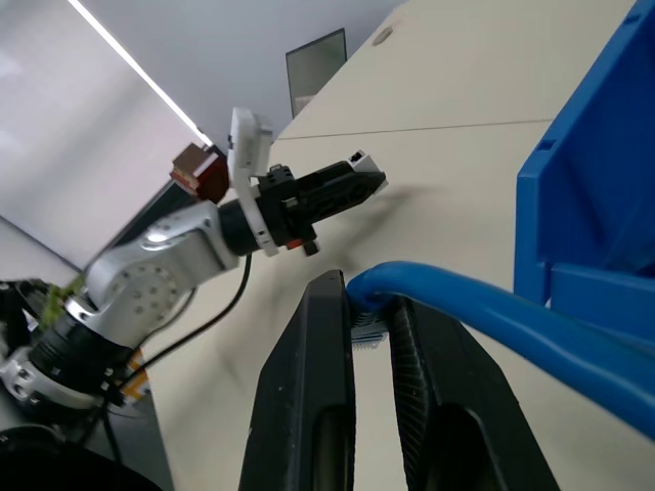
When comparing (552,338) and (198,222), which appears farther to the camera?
(198,222)

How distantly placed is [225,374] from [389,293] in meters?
0.321

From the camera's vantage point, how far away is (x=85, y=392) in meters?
0.311

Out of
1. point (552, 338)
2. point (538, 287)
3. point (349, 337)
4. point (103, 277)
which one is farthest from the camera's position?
point (103, 277)

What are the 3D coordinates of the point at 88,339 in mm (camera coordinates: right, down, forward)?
(-175, 70, 298)

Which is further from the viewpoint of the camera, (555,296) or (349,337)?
(555,296)

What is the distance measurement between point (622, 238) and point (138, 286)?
29.8 cm

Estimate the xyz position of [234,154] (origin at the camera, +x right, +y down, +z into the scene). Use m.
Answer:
(-0.061, -0.062, 0.276)

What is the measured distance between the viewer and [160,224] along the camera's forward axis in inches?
12.82

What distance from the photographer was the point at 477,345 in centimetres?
6.8

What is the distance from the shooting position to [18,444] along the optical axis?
0.914 ft

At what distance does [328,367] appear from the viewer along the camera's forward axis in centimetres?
6.3

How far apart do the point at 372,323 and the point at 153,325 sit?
0.903ft

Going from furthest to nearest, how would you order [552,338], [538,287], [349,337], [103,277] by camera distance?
[103,277] → [538,287] → [349,337] → [552,338]

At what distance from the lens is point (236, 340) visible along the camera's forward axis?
38.2 centimetres

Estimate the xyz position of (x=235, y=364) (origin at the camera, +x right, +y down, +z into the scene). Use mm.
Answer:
(-78, 107, 360)

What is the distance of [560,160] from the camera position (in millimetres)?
143

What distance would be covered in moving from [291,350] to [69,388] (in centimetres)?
31.5

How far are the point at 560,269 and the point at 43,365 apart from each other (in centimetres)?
34.1

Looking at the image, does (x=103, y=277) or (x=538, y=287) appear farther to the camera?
(x=103, y=277)

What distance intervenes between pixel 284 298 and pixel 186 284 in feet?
0.307

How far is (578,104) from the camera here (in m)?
0.151

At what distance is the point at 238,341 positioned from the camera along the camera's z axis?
0.379 metres
